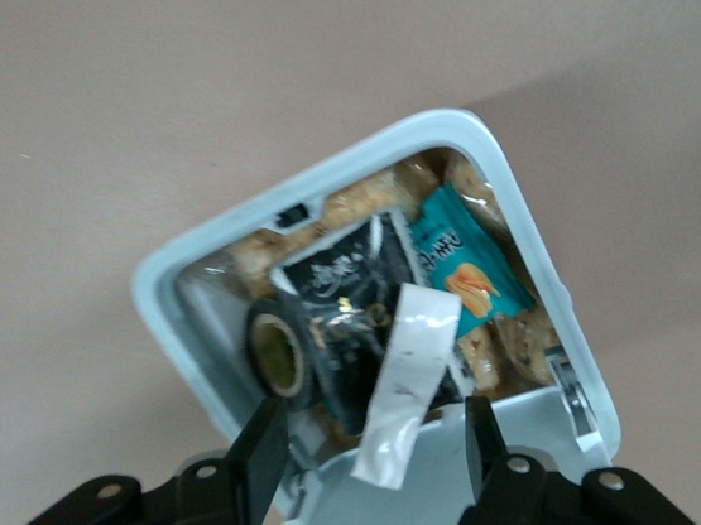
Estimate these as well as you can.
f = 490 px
the teal packet or the white scrap closer to fingers
Tell me briefly.

The white scrap — that one's closer.

Please give the horizontal and the vertical move that line up the jaws with the black wrapper. No need to be exact. Tell me briefly.

The offset is 14 mm to the left and 32 mm up.

From the fingertips, how far forward (along the gripper axis) is the black wrapper? No need to be exact. Tell me briefly.

33 mm or so.

